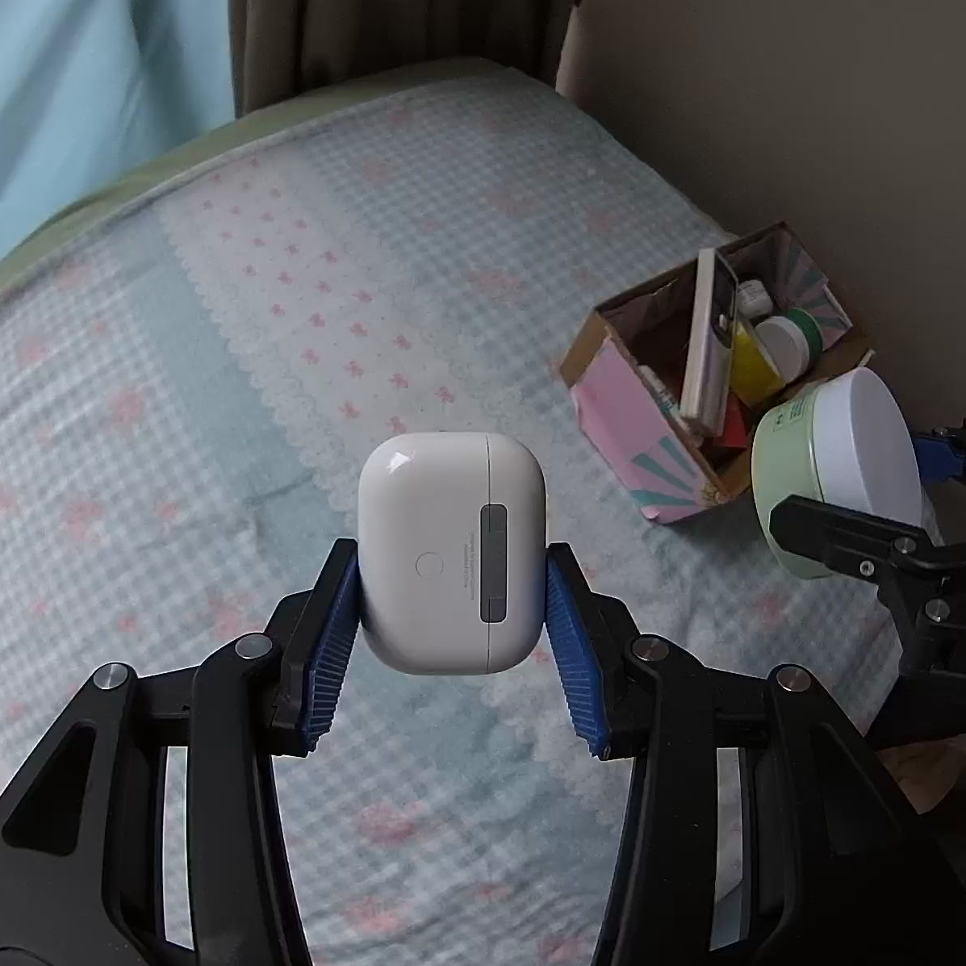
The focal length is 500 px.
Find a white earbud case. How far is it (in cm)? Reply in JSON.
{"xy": [451, 508], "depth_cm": 10.5}
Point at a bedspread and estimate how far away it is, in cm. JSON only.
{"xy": [128, 457], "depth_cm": 35.8}
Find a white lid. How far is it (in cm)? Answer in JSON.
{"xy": [787, 344], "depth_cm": 41.5}
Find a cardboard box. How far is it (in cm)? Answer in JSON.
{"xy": [648, 449], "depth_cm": 36.1}
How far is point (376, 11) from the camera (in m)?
0.544
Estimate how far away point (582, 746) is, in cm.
31.9
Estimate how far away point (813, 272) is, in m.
0.425
